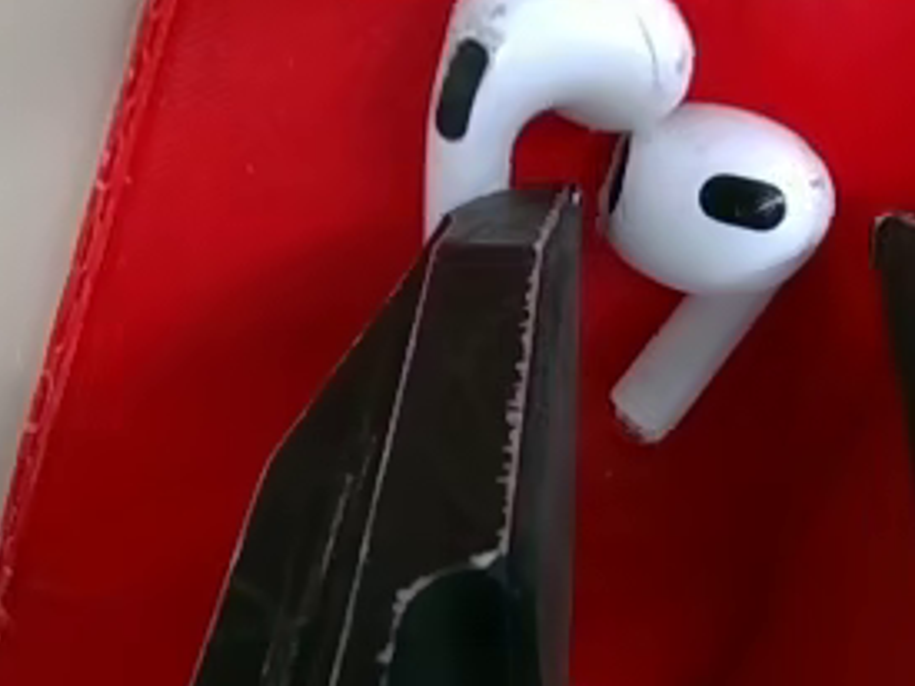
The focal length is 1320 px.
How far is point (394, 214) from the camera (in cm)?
10.6
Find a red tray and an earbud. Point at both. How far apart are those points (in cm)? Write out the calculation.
Red tray: pixel (227, 367), depth ≈ 10.8 cm
Earbud: pixel (720, 208), depth ≈ 10.0 cm
Difference in the image plane ≈ 4.2 cm
Depth difference = 10.8 − 10.0 = 0.8 cm
Total distance = √(difference in the image plane² + depth difference²) = √(4.2² + 0.8²) = 4.3 cm
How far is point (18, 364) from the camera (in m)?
0.107
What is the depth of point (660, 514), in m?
0.119
